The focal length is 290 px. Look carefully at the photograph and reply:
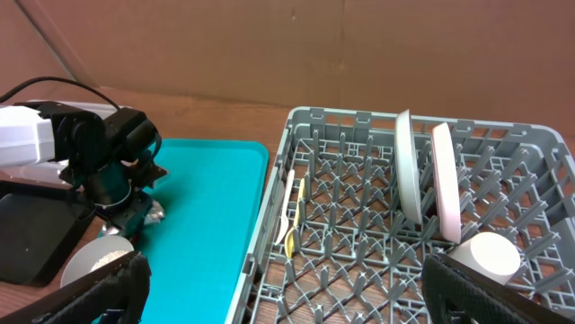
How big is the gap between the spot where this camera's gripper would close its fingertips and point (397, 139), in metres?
0.353

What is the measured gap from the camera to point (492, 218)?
1.605 feet

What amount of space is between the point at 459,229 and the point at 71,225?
70.3 cm

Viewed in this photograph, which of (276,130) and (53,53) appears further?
(53,53)

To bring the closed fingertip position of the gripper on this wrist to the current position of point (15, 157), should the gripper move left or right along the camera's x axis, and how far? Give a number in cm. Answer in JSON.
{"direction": "left", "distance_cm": 28.0}

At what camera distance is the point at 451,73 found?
0.584 metres

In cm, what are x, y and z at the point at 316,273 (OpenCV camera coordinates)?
(5.3, 18.5, 48.3)

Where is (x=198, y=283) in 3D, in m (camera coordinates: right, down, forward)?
(-0.149, 0.210, 0.498)

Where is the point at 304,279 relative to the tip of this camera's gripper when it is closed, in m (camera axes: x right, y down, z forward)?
(0.032, 0.161, 0.390)

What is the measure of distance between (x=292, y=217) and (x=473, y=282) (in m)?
0.486

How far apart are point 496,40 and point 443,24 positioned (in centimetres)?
9.8

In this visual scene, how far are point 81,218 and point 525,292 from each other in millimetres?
774

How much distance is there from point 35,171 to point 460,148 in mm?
886

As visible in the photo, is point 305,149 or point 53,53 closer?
point 305,149

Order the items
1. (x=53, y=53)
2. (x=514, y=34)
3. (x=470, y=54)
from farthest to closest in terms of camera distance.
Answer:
(x=53, y=53) → (x=470, y=54) → (x=514, y=34)

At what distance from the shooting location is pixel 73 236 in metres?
0.559

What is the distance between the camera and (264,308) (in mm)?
461

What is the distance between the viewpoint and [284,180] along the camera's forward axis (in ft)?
1.852

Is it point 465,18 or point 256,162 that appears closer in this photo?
point 465,18

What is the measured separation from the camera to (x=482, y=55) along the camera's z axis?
0.541 meters

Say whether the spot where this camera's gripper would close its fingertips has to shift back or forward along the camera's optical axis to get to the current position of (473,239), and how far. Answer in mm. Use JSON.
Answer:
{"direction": "forward", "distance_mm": 295}

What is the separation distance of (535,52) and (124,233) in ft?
2.609

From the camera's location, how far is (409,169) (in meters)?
0.388

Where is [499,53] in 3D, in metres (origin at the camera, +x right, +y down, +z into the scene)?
(0.394, -0.197, 0.531)

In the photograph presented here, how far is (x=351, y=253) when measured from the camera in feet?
1.631

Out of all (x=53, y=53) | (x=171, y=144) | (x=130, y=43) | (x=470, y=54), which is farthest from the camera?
(x=53, y=53)

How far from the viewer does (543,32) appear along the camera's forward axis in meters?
0.490
